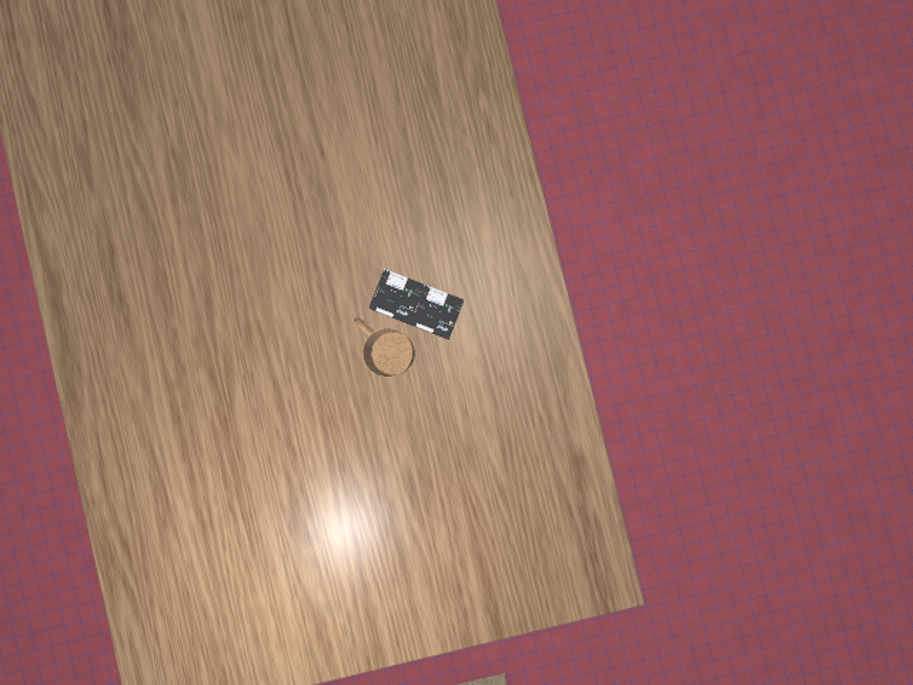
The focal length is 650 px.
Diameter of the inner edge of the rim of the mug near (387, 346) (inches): 3.0
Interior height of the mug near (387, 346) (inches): 3.5
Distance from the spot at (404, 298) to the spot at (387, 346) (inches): 3.8
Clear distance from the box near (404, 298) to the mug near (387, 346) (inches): 0.7
